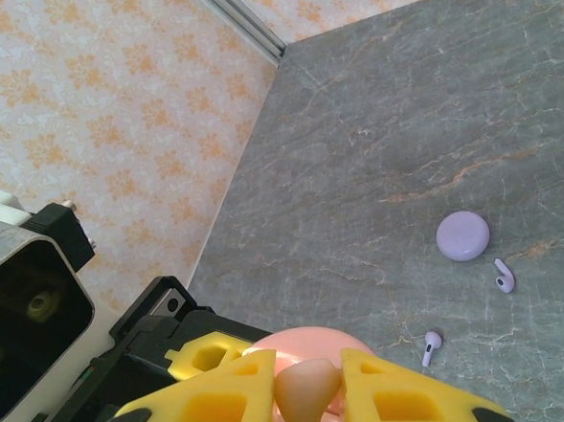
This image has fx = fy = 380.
- To put the salmon-pink earbud @ (311,390) where the shut lilac case @ (462,235) is, should it go right or left in the photo?
- right
- Tell me whether the salmon-pink earbud @ (311,390) has to head closer to the camera or farther from the camera to reach the shut lilac case @ (462,235).
- farther
- Starting at the shut lilac case @ (462,235) in the picture, would you move down or up to reach the salmon-pink earbud @ (311,390)?
- down
